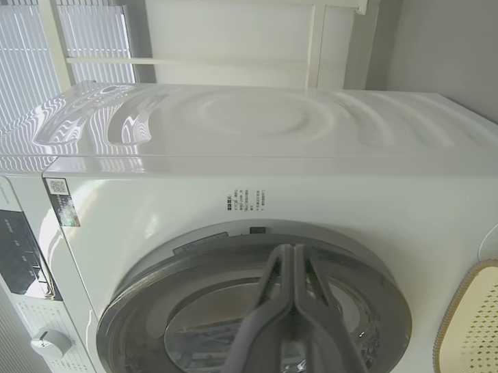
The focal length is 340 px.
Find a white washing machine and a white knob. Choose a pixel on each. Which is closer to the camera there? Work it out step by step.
White washing machine: at (134, 196), depth ~ 41.1 cm
White knob: at (52, 343), depth ~ 57.8 cm
Depths: 41.1 < 57.8
Closer to the camera: white washing machine
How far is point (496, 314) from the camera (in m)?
0.579
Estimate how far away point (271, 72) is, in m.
1.341
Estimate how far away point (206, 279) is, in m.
0.452
